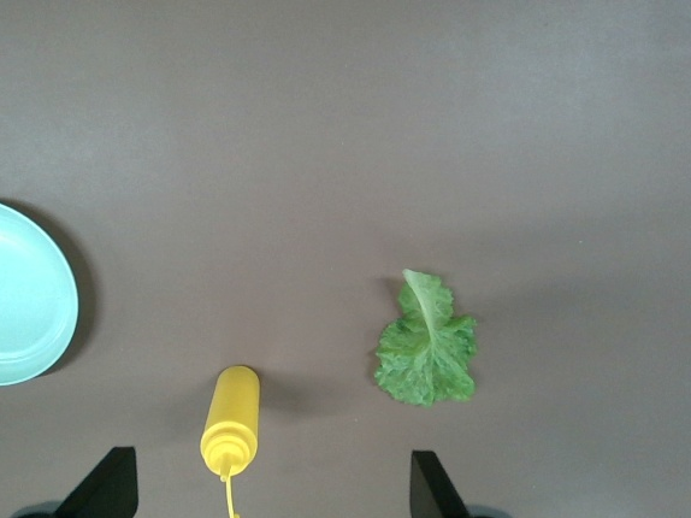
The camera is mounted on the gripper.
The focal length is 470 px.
Query: how far is the hand from the green lettuce leaf at the finger tips
A: 14 inches
B: 21 inches
C: 7 inches
D: 10 inches
Result: A
Query: how far is the hand from the yellow squeeze bottle at the finger tips
A: 16 inches
B: 10 inches
C: 6 inches
Result: B
